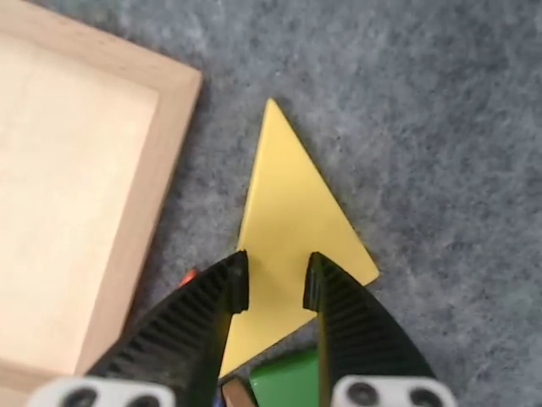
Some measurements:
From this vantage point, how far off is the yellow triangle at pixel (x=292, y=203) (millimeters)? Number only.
122

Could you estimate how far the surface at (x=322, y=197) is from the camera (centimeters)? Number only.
12

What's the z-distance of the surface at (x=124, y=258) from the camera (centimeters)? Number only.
12

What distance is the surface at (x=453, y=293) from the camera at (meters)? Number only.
0.14

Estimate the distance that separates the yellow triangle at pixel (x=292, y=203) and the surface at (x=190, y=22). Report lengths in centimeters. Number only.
6

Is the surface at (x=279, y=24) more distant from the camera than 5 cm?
Yes

